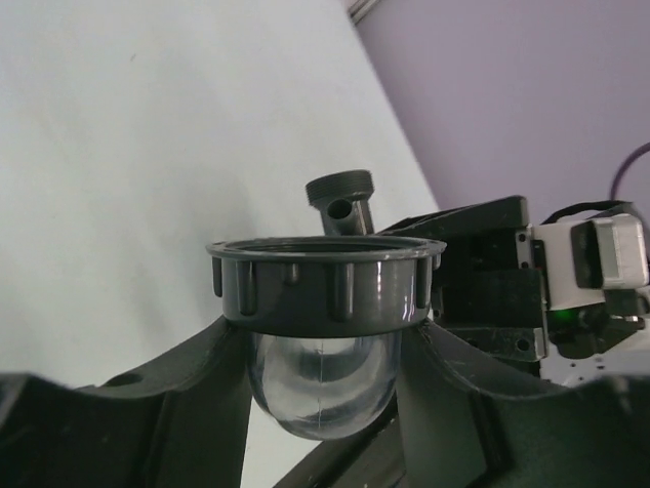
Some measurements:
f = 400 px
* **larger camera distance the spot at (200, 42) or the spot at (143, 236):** the spot at (200, 42)
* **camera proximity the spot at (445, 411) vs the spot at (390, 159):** the spot at (445, 411)
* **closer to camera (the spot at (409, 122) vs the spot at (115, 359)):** the spot at (115, 359)
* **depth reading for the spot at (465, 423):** 2.7 in
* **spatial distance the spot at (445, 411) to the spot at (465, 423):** 0.5 in
